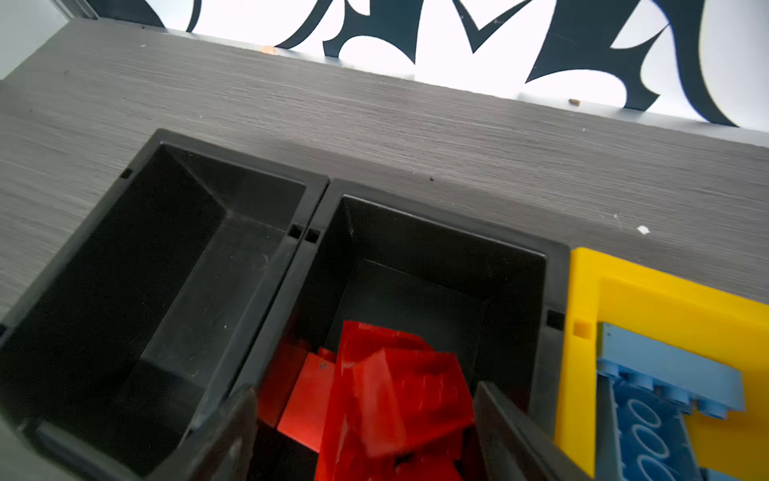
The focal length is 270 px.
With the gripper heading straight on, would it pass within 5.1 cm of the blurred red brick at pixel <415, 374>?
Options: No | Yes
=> Yes
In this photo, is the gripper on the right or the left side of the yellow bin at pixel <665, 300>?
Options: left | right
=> left
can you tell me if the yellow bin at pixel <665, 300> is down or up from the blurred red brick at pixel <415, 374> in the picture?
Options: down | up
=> up
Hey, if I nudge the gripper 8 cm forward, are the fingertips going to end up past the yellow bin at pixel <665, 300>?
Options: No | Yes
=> Yes
